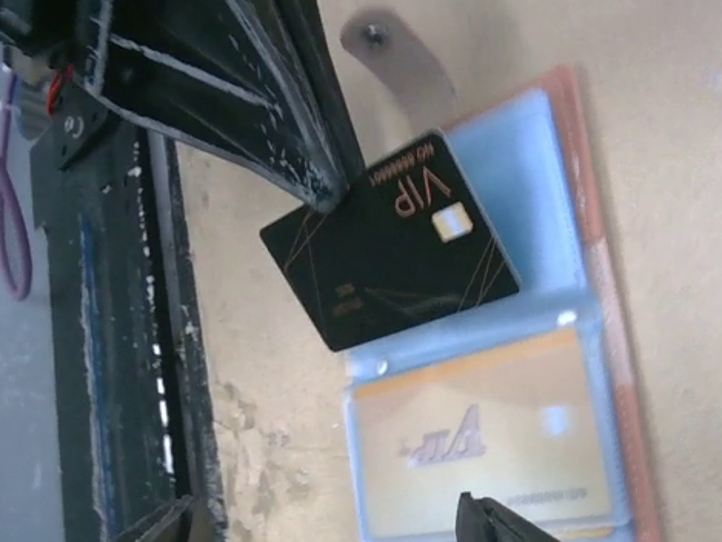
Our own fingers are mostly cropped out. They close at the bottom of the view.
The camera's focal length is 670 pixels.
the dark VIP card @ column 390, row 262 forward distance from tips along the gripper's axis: 97 millimetres
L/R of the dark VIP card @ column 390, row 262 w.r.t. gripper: Right
